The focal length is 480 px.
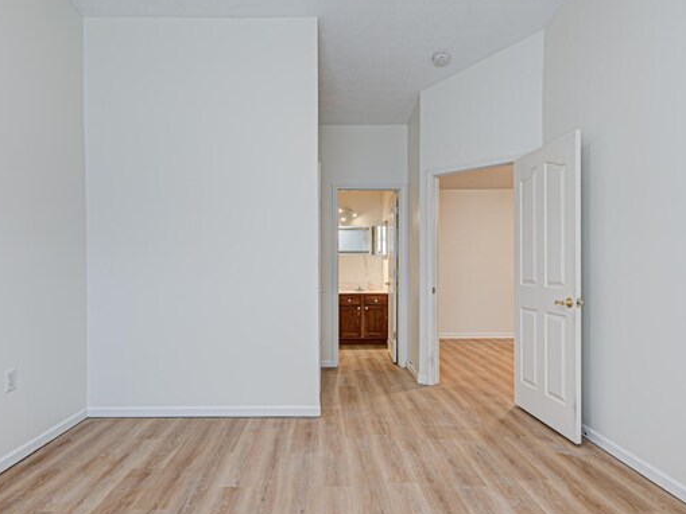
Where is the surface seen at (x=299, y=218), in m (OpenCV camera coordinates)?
(-0.32, -0.28, 3.47)

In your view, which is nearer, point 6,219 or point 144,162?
point 6,219

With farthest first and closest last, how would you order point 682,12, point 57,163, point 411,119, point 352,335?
point 352,335 → point 411,119 → point 57,163 → point 682,12

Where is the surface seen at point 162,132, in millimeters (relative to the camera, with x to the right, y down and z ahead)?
(-1316, -906, 3444)

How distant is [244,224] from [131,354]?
127cm

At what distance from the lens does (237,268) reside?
11.3 ft

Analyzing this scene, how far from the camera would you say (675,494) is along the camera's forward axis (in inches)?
91.1

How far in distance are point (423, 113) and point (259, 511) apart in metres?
3.72

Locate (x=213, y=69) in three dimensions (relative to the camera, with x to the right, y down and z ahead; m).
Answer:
(-0.95, -1.37, 3.48)

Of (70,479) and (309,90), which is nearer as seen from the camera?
(70,479)

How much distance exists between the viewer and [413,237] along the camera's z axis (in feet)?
16.1

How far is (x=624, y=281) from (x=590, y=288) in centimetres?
34

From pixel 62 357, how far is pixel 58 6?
2.33 meters

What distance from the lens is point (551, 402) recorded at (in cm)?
323

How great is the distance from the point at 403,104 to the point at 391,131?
22.2 inches

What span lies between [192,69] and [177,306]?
5.69 ft

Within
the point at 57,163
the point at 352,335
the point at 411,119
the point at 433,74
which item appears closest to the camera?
the point at 57,163

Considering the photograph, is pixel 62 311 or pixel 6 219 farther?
pixel 62 311

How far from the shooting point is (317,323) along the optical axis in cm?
348

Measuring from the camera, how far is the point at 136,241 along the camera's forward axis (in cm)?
342

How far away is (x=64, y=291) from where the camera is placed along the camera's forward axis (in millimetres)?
3113

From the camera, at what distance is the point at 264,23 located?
137 inches

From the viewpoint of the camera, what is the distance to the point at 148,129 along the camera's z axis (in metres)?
3.44
